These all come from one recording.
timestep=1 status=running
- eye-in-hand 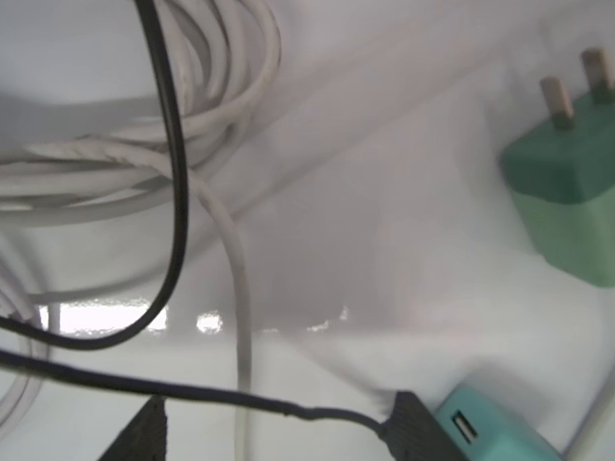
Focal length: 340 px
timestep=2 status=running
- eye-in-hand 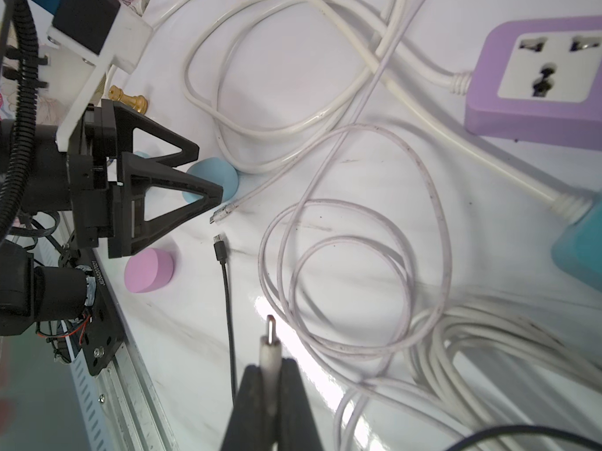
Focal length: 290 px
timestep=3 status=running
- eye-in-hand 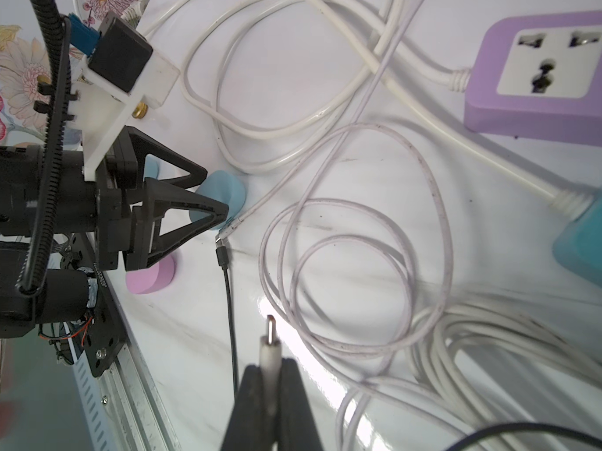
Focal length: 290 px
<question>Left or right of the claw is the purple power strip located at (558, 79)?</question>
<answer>Right.</answer>
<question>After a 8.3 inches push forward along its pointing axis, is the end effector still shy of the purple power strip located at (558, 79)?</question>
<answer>Nope.</answer>
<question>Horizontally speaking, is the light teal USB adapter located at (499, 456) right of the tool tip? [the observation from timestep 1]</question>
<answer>Yep.</answer>
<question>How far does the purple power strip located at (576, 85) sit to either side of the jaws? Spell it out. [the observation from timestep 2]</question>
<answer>Right by six inches.</answer>
